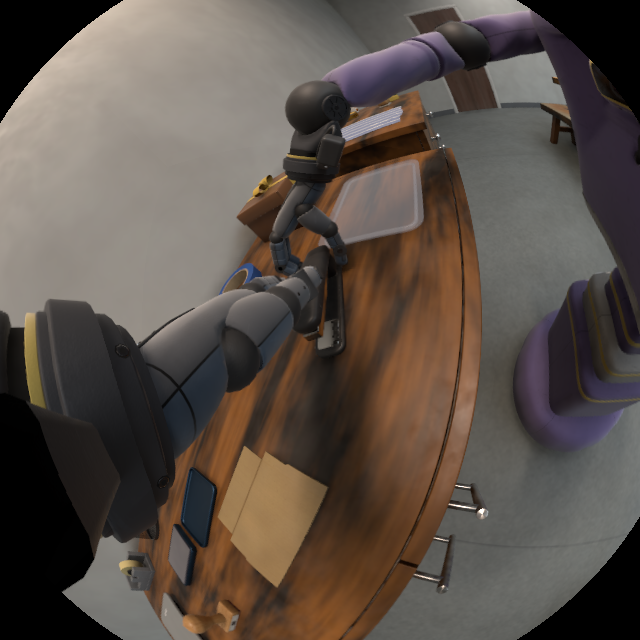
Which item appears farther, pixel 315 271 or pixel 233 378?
pixel 315 271

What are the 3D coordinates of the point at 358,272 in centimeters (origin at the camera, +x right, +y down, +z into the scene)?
(5.0, -6.2, 28.7)

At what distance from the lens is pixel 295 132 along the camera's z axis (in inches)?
7.86

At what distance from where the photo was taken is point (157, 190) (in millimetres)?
358

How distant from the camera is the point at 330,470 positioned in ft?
0.575

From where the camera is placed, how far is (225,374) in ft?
0.202

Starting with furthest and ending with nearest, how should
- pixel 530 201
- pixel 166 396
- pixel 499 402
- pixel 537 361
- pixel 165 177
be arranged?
pixel 530 201, pixel 499 402, pixel 537 361, pixel 165 177, pixel 166 396

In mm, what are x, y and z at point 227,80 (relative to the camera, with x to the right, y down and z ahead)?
(-315, -816, 408)

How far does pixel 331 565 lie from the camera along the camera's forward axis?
0.379ft

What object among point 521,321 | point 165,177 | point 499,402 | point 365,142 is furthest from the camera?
point 521,321

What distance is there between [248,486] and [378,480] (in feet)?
0.513

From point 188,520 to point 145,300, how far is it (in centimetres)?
42.0

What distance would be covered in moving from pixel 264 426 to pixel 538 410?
830mm

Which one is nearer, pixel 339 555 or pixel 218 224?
pixel 339 555

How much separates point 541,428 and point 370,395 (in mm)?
787

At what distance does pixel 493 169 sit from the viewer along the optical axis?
1259 millimetres

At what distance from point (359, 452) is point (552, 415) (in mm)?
779

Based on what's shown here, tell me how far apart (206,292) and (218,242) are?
5.10 inches

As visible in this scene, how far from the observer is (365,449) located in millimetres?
170

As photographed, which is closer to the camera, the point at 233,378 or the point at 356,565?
the point at 233,378

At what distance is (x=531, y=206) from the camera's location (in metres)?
0.924

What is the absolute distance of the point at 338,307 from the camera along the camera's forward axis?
0.264 m

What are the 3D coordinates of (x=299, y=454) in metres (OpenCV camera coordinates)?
(-0.021, 0.136, 0.200)
